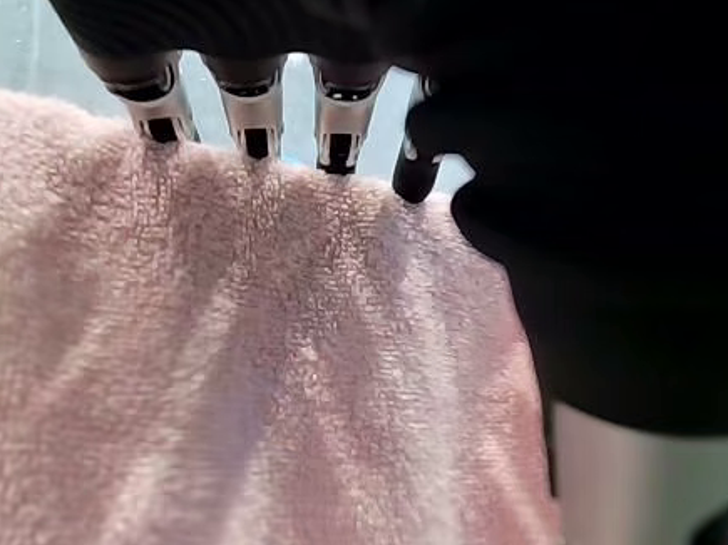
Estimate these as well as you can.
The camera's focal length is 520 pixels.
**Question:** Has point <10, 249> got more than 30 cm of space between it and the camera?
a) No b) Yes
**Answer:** a)

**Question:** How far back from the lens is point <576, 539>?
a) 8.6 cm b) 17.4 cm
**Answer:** a)

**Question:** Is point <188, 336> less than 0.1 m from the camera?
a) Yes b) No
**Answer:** b)

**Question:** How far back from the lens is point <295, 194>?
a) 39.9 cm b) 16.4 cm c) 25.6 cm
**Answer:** b)

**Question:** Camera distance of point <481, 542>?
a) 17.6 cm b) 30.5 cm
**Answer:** a)

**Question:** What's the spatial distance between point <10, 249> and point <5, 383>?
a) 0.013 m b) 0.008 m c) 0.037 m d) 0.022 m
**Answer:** c)

